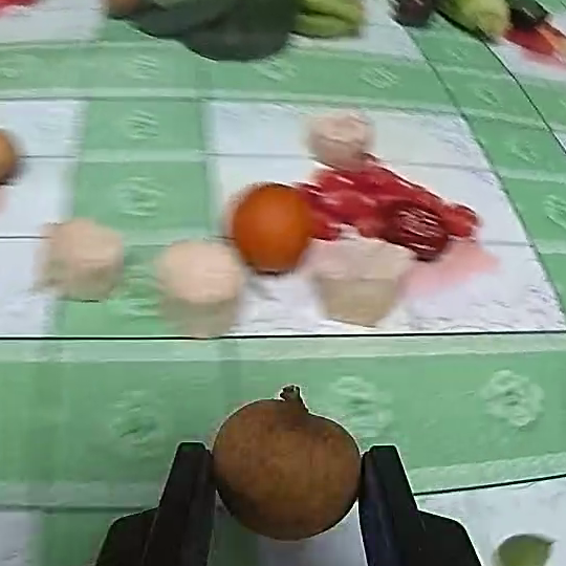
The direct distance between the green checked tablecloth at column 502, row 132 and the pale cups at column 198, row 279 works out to 8.1 inches.
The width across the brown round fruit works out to 1.1 inches.
